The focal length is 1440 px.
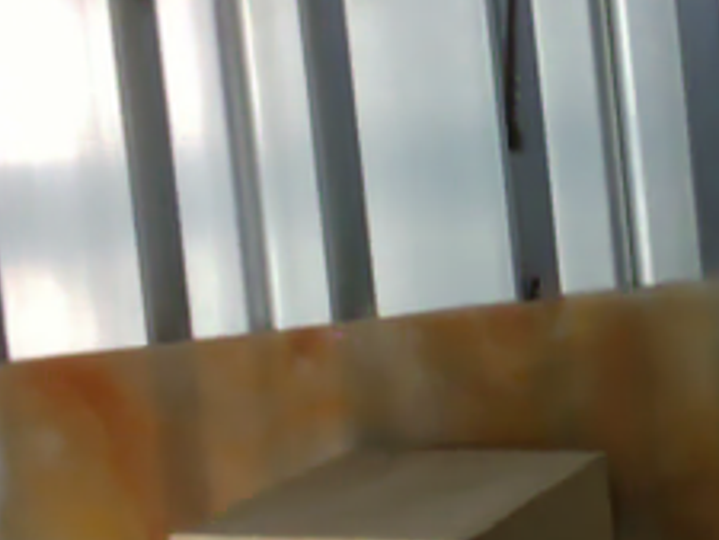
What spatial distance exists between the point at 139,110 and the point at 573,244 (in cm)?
9.7

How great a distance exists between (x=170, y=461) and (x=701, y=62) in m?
0.142

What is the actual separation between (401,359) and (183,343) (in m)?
0.047

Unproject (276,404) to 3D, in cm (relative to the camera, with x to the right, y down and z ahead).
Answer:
(-1.7, 2.8, 31.8)

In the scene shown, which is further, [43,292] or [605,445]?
[43,292]

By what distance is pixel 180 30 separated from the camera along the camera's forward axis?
0.316m

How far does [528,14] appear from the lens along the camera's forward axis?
0.983ft

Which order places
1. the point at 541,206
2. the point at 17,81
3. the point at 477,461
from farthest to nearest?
the point at 17,81
the point at 541,206
the point at 477,461

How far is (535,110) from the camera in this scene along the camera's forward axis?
30.1 centimetres

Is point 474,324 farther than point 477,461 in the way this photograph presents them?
Yes

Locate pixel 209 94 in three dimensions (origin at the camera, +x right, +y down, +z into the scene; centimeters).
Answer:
(-3.1, -3.7, 31.6)

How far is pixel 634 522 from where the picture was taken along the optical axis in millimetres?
304

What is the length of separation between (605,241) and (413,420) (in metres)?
0.056

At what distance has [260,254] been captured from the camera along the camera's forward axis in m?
0.317

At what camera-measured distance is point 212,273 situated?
31.9 centimetres

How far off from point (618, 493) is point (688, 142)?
7.6 centimetres

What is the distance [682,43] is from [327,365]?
102mm

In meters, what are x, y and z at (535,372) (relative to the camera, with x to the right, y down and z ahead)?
(0.037, 0.022, 0.305)

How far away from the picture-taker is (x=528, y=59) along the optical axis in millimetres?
301

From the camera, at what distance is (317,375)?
1.035 feet

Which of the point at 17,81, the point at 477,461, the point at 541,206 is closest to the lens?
the point at 477,461

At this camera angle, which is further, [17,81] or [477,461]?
[17,81]

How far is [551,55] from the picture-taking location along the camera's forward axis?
0.983 ft
